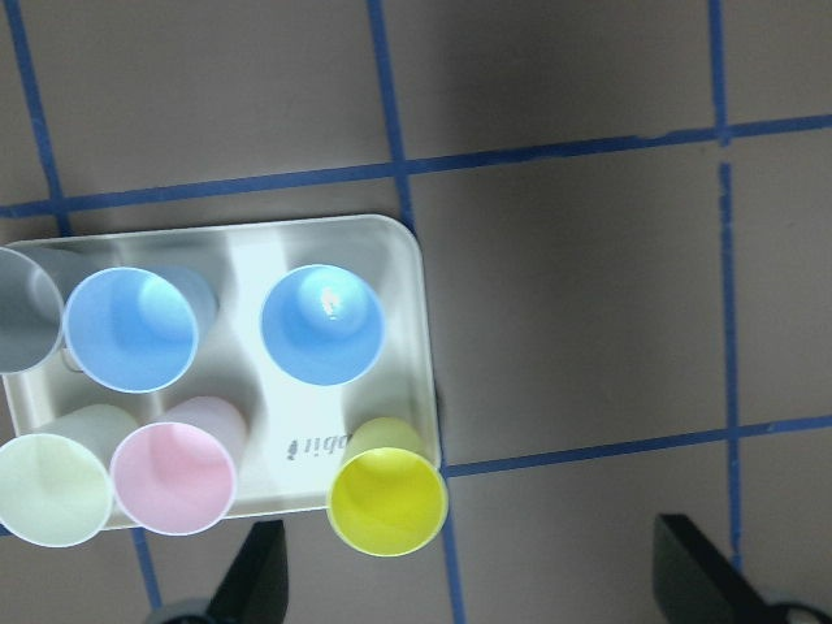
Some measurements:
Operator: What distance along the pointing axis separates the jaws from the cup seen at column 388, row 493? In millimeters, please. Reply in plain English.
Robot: The forward offset of the cup seen at column 388, row 493 from the gripper's fingertips along the tool axis is 264 millimeters.
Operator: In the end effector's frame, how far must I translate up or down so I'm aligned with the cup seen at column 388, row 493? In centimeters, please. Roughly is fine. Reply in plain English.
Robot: The gripper's vertical error to the cup seen at column 388, row 493, expressed in its own frame, is 10 centimeters down.
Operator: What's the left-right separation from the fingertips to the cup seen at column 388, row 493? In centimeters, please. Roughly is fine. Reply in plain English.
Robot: Relative to the jaws, the side-to-side position of the cup seen at column 388, row 493 is 4 centimeters to the left.
